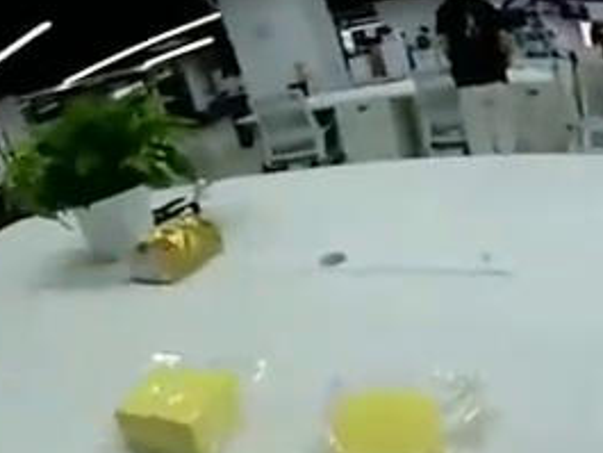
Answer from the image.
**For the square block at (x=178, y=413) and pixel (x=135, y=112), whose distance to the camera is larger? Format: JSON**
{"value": "pixel (x=135, y=112)"}

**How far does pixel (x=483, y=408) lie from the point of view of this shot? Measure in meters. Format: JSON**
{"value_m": 0.34}

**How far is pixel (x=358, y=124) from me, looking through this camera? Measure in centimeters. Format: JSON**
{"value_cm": 331}

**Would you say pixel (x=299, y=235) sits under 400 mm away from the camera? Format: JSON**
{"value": false}

